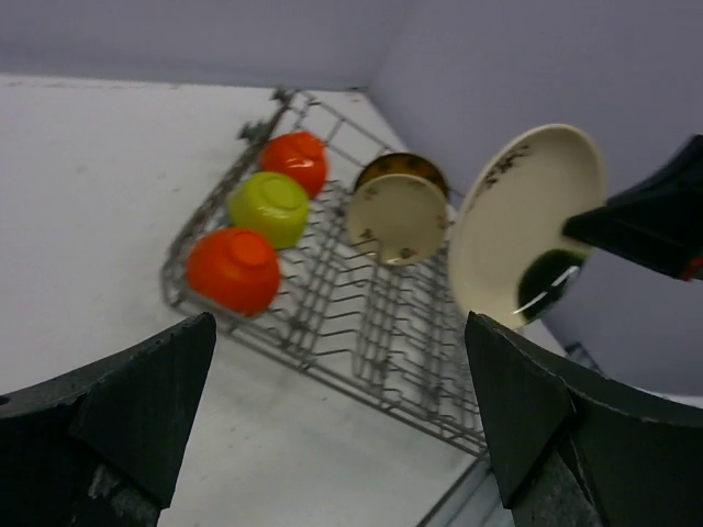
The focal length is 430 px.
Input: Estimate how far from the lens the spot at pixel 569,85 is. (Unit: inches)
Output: 29.1 inches.
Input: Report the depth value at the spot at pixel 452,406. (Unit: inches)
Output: 22.6 inches.
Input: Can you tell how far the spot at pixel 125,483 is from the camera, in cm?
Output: 9.2 centimeters.
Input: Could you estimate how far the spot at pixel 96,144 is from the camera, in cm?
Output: 52.7 centimeters.
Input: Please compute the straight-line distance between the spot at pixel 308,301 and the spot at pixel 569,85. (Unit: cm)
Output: 59.4 centimeters.
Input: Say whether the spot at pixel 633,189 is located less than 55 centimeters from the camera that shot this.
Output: Yes.
